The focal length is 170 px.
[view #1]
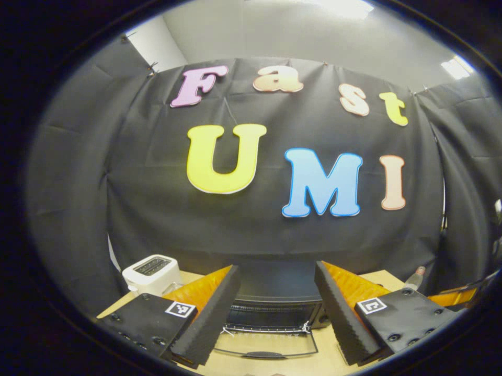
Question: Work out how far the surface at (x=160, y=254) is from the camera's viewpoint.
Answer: 68.4 centimeters.

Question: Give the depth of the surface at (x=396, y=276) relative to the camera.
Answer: 56.2 centimeters.

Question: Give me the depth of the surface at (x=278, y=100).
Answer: 67.8 centimeters.

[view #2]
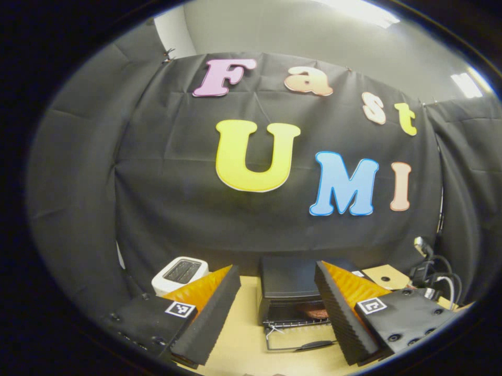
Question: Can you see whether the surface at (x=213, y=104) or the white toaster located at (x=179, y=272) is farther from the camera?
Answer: The surface at (x=213, y=104).

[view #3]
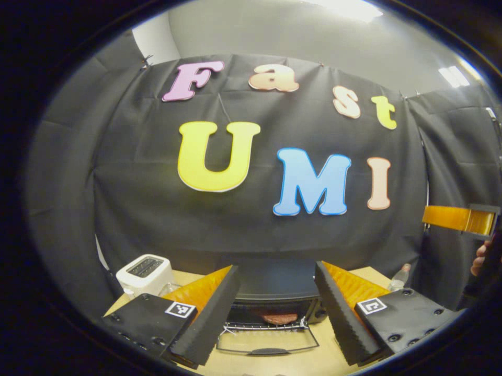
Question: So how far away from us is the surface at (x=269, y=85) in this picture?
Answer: 68.8 centimeters.

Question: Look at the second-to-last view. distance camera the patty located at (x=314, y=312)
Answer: 35.5 centimeters.

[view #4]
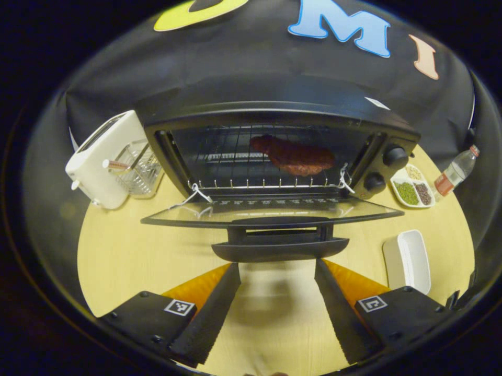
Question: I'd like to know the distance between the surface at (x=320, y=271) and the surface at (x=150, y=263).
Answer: 28.0 centimeters.

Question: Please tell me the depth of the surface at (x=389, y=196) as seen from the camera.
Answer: 27.7 centimeters.

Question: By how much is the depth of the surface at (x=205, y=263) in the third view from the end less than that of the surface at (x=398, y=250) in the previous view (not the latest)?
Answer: 11.6 centimeters.

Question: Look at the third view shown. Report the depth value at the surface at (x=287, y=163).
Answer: 68.3 centimeters.

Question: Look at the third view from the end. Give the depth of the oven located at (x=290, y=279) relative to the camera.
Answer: 40.3 centimeters.

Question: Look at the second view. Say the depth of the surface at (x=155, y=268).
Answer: 67.7 centimeters.

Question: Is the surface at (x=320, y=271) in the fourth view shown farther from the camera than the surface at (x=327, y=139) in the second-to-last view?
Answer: No.

